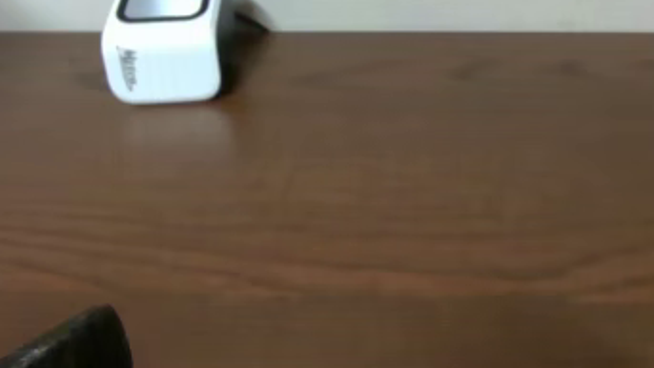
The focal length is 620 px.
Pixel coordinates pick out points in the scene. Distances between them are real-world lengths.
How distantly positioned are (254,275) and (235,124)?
168 mm

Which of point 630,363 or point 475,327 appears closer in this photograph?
point 630,363

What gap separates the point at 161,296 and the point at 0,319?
78 millimetres

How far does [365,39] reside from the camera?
59.0 centimetres

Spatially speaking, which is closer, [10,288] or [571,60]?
[10,288]

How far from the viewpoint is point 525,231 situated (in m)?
0.347

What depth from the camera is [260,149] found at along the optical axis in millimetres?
450

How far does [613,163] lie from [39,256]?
354 mm

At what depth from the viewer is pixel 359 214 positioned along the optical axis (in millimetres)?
379

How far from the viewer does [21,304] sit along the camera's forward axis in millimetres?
356

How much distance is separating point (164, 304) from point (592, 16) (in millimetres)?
451

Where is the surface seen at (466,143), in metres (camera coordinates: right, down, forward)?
(0.099, -0.028, 0.427)

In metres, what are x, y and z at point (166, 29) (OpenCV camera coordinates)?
(-0.120, -0.119, 0.488)

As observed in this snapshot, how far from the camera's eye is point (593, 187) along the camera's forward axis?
14.61 inches

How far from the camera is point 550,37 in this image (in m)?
0.556

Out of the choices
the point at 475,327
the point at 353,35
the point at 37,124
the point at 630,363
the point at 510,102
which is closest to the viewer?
the point at 630,363

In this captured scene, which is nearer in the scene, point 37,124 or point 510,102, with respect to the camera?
point 510,102

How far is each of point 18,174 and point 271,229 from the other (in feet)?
0.643

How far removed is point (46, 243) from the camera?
1.294 ft

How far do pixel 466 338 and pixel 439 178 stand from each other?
0.427 feet

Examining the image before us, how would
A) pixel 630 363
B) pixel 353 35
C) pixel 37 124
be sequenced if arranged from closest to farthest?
pixel 630 363
pixel 37 124
pixel 353 35

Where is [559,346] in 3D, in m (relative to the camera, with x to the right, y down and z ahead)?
(0.109, 0.076, 0.283)

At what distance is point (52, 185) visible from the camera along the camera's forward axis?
443mm
